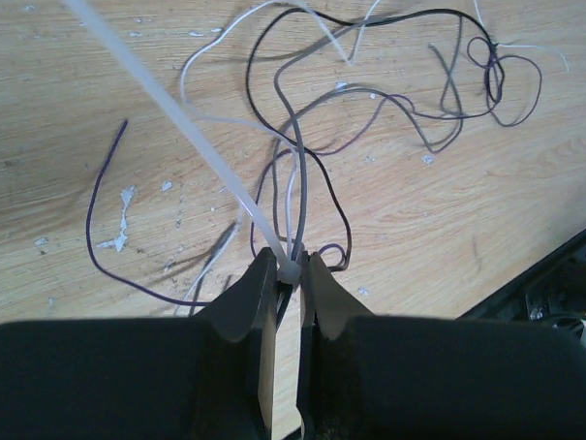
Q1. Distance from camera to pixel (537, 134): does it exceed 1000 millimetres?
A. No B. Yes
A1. A

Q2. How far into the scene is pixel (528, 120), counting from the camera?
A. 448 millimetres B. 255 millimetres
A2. A

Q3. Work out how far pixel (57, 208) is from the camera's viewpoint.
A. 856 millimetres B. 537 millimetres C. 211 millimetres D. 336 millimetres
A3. C

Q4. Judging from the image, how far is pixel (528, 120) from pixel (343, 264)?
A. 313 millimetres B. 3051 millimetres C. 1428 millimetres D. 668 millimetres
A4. A

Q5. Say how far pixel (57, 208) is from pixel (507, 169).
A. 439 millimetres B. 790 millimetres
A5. A

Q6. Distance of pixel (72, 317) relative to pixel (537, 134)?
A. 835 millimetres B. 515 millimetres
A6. B

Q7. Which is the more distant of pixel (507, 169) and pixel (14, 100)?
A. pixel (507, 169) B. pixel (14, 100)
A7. A

